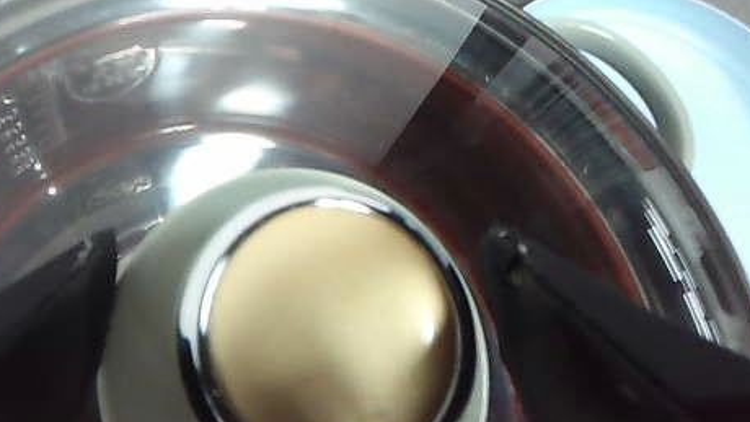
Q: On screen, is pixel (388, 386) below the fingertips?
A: Yep
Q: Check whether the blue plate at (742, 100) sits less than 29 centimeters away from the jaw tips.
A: Nope
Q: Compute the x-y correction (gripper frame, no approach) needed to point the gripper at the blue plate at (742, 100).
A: 23.8 centimeters right, then 6.8 centimeters down
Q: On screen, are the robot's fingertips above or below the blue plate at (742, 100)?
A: Below
